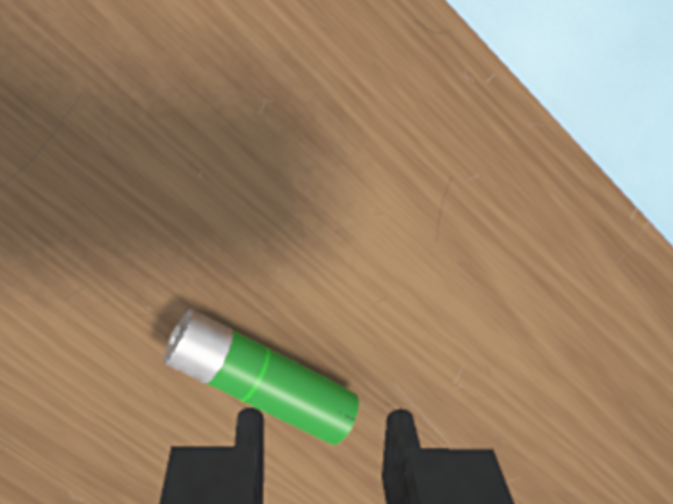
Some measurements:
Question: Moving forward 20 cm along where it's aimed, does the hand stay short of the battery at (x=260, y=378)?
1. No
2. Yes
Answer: 1

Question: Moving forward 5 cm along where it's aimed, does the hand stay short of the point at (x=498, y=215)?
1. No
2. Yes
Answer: 2

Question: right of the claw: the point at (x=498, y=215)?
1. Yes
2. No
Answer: 1

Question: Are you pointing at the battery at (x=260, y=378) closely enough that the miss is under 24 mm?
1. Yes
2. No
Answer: 2

